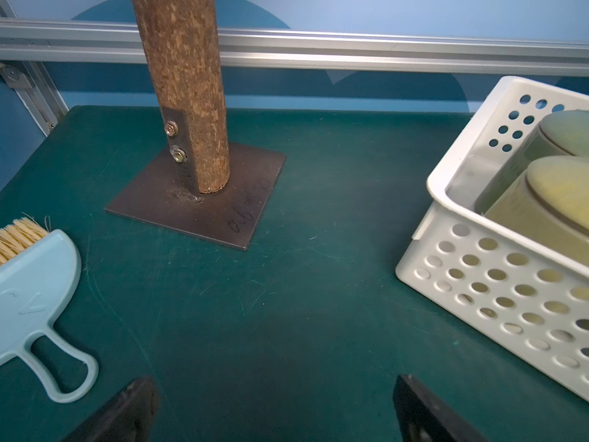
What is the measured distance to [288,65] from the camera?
1.065 ft

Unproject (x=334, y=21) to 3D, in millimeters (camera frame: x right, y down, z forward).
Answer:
(51, -243, 349)

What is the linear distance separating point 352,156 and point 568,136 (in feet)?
0.567

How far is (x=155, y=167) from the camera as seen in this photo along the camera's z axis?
0.850ft

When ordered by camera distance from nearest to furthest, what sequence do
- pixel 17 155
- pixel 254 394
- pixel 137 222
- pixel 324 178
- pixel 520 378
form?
pixel 254 394 < pixel 520 378 < pixel 137 222 < pixel 324 178 < pixel 17 155

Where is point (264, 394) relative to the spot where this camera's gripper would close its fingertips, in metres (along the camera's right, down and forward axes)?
(-0.011, 0.040, 0.050)

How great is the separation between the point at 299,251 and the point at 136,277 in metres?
0.131

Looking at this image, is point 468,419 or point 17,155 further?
point 17,155

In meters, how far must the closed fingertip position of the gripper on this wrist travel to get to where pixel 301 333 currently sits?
0.079

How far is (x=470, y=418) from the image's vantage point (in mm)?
147

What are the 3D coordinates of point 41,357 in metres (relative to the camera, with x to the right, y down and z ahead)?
(-0.161, 0.080, 0.140)

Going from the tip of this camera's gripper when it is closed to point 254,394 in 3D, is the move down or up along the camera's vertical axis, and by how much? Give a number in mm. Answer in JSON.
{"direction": "down", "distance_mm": 40}

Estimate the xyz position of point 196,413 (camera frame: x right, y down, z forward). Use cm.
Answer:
(-5.6, 10.2, 13.0)

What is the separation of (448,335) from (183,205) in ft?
0.777

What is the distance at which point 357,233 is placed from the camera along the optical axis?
0.234 metres

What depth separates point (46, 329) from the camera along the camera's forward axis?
0.145 metres

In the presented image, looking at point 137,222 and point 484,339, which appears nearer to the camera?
point 484,339

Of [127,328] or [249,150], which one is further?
[249,150]

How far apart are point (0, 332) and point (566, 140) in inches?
15.76

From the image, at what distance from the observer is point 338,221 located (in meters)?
0.241

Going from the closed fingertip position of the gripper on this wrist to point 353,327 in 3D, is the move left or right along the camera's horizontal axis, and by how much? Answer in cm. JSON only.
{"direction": "right", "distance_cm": 4.9}

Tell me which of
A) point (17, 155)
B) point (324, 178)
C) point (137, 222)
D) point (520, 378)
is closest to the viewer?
point (520, 378)

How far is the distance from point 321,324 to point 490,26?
0.442m

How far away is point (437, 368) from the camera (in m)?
0.164

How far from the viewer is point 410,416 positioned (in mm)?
81

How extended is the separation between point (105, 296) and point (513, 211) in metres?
0.277

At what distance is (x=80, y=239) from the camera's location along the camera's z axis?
196 millimetres
